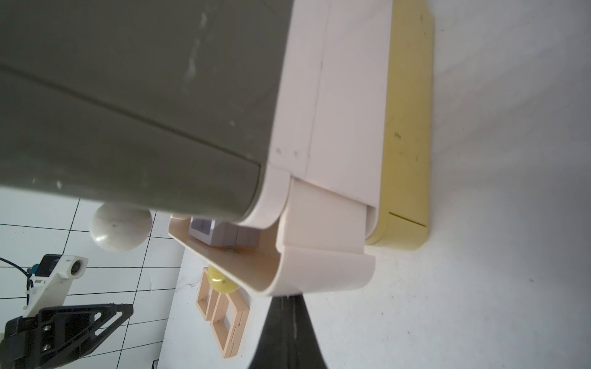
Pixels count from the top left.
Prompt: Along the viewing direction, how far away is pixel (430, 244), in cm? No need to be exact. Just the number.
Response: 15

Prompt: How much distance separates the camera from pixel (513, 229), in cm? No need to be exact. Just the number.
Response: 12

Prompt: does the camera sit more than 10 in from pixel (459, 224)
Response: No.

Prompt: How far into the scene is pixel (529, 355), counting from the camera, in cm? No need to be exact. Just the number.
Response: 11

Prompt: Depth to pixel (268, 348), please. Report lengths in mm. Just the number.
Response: 62

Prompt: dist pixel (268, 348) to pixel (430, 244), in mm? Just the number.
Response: 138

